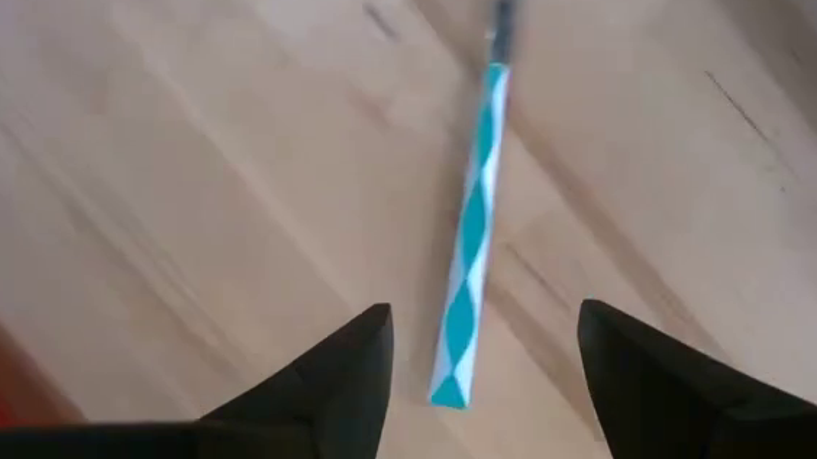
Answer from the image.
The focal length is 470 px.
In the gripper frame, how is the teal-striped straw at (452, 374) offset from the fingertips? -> left by 0.7 centimeters; down by 4.8 centimeters; forward by 4.4 centimeters
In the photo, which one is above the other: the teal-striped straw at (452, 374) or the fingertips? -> the fingertips
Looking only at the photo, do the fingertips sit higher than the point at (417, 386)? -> yep
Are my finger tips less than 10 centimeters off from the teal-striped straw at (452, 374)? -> yep
